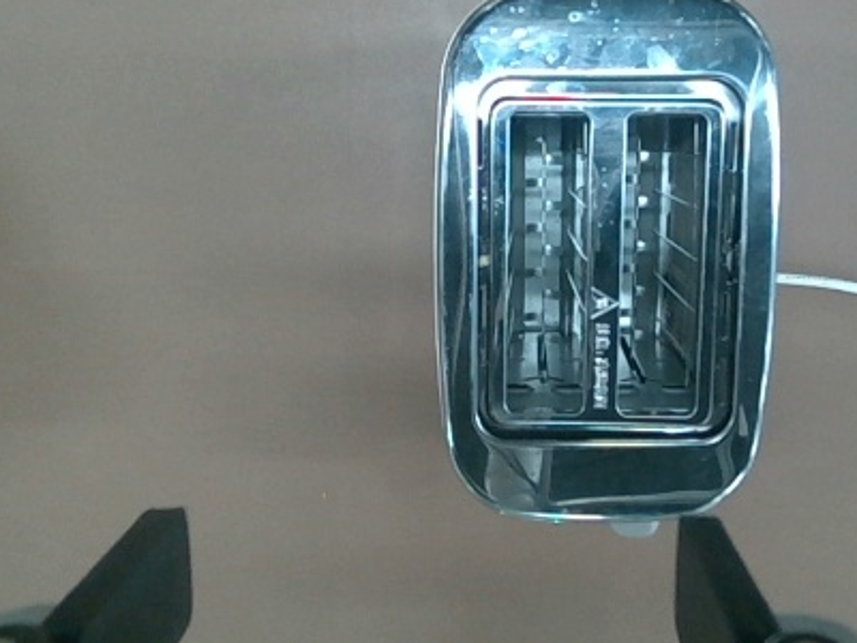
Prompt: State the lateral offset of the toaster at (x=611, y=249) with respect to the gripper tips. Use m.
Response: right by 0.065

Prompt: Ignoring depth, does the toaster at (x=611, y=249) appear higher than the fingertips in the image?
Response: yes

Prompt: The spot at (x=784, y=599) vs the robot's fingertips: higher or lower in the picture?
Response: lower

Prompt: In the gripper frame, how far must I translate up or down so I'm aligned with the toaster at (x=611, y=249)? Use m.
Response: up by 0.027

